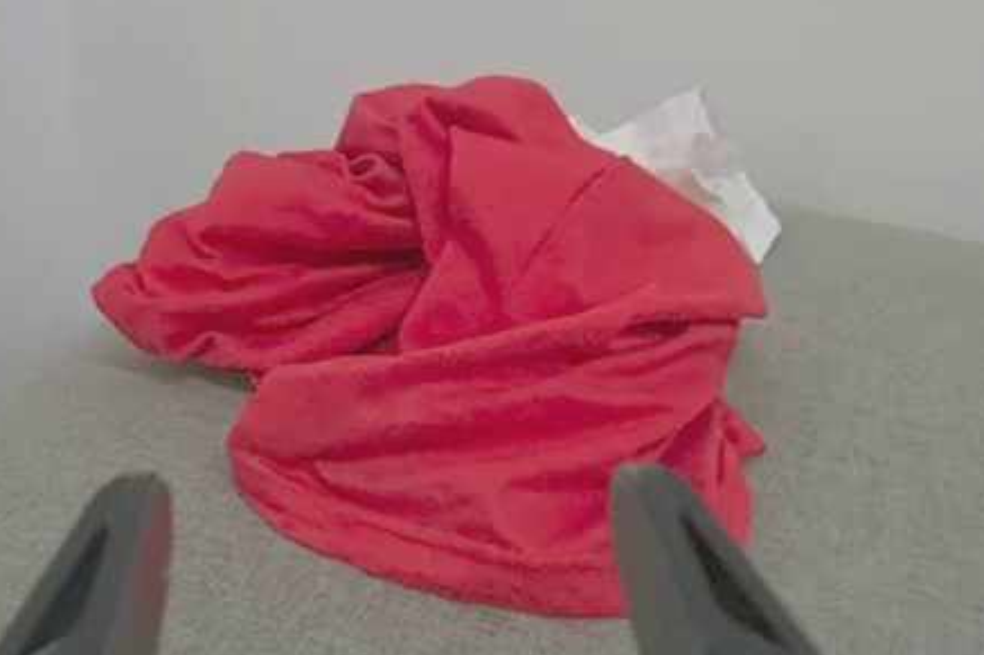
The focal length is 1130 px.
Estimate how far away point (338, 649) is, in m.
0.28
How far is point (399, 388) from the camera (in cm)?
31.1
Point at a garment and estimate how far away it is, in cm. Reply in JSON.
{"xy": [471, 347], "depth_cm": 30.8}
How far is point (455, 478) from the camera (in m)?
0.30
